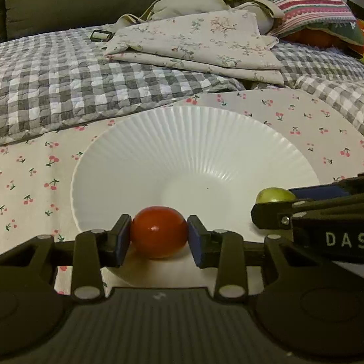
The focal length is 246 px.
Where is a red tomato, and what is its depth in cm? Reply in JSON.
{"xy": [158, 231], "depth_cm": 13.3}
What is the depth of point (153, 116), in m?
0.264
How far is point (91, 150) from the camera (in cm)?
21.9
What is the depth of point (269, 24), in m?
0.464
